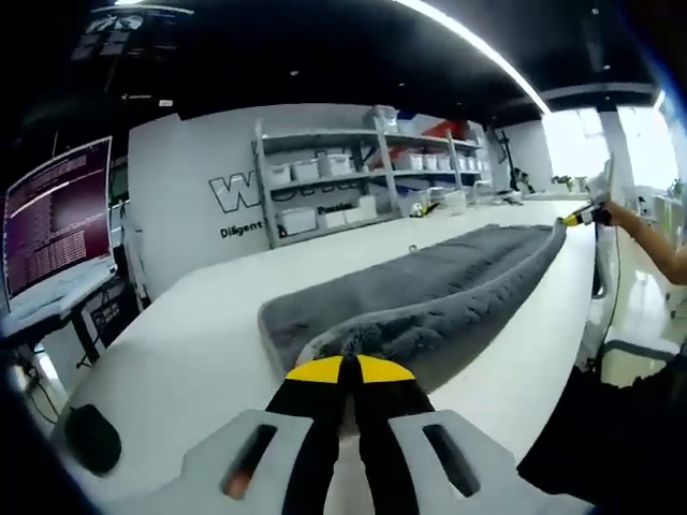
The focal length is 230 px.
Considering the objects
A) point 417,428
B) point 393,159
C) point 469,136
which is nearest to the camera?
point 417,428

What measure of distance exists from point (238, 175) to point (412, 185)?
280.9cm

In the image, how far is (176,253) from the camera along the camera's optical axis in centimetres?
210.7

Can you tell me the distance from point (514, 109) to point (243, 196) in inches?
236.89

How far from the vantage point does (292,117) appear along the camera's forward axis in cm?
267.4

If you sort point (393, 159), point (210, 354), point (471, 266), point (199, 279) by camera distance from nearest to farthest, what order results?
1. point (210, 354)
2. point (471, 266)
3. point (199, 279)
4. point (393, 159)

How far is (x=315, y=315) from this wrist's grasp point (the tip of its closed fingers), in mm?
155

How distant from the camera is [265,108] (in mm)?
2482

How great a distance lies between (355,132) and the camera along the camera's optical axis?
8.117 feet

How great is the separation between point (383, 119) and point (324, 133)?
0.975 meters

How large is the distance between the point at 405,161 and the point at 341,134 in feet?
3.642

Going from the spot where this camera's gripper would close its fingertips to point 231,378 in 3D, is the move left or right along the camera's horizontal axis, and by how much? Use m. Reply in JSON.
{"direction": "left", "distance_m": 0.106}

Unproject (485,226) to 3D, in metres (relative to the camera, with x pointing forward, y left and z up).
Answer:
(0.627, -0.440, 0.095)

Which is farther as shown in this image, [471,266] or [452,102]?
[452,102]

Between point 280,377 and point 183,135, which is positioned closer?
point 280,377

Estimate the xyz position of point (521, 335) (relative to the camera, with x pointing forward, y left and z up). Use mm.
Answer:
(147, -151, -69)

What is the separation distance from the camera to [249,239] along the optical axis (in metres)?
2.584

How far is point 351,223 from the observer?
262.5cm

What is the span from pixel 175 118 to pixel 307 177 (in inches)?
80.02

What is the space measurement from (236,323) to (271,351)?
0.118 m

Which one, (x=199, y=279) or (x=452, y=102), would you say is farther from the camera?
(x=452, y=102)

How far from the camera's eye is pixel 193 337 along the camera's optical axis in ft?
0.857

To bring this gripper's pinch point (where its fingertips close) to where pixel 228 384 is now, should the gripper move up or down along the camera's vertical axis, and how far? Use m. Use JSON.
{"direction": "down", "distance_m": 0.065}

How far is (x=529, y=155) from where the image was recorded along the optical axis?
408.9 cm

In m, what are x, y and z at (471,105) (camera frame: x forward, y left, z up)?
(3.445, -2.588, 3.153)

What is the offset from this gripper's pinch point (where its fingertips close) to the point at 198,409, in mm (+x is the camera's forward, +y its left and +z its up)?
(2, 122, -77)

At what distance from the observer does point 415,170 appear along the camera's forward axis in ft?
9.940
